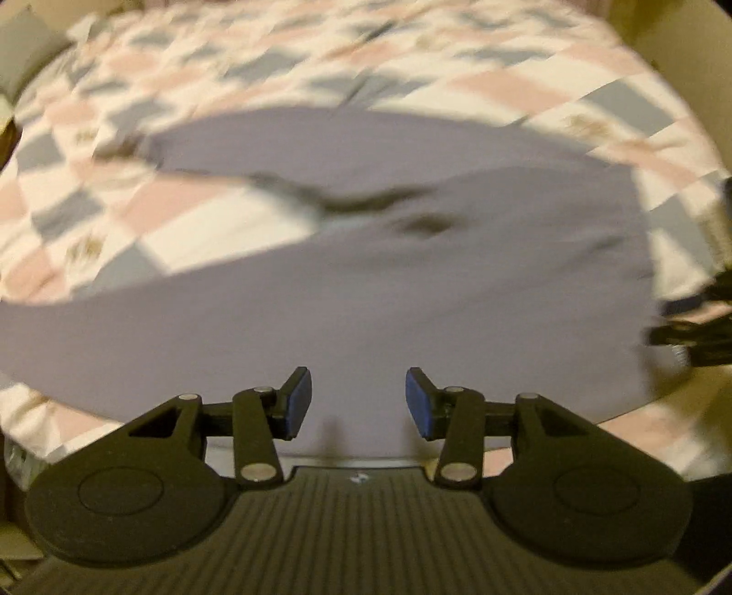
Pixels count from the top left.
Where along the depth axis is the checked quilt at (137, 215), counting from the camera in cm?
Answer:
36.8 cm.
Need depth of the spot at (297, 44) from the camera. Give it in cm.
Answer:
56.1 cm.
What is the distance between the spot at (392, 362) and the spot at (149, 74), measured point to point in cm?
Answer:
87.1 cm.
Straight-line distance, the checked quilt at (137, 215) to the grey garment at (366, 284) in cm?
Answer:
32.1 cm.
